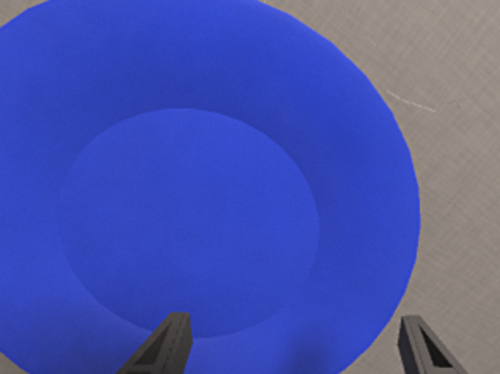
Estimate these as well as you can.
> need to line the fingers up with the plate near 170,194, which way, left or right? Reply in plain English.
To bring the tool in line with the plate near 170,194, nudge it left.
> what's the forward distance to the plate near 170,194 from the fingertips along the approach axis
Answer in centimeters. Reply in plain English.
Along where the gripper points, the separation between its tips and the plate near 170,194 is 6.4 centimeters.
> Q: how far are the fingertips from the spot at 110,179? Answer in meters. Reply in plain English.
The spot at 110,179 sits 0.095 meters from the gripper's fingertips.
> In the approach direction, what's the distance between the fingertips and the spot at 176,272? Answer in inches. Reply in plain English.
The remaining forward travel before the fingers are even with the spot at 176,272 is 2.5 inches.
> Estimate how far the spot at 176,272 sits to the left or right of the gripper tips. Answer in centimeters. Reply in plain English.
The off-center distance of the spot at 176,272 from the gripper centerline is 5.1 centimeters left.
